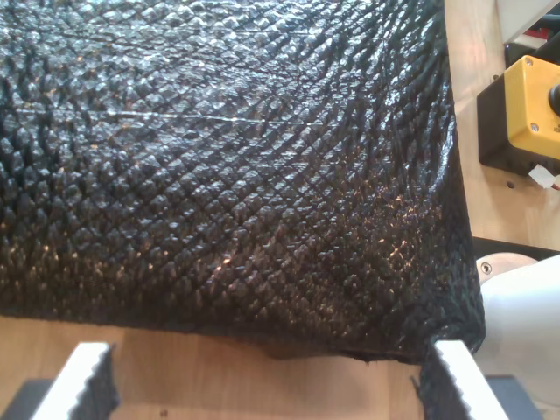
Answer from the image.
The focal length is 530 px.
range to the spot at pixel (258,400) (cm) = 32.3
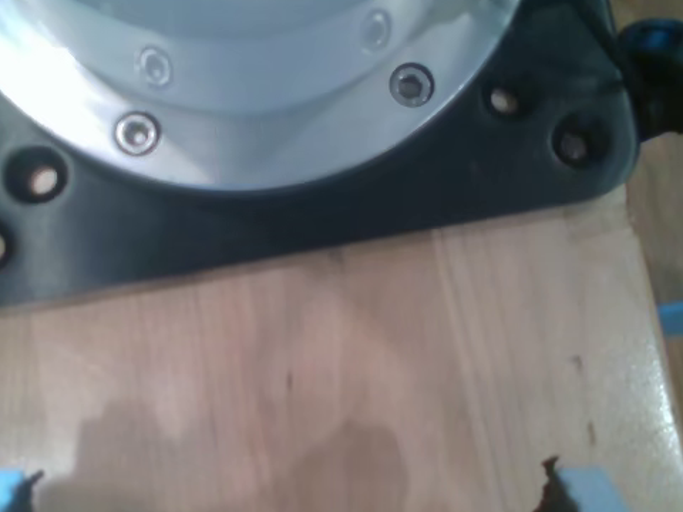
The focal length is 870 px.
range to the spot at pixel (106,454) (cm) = 17.4
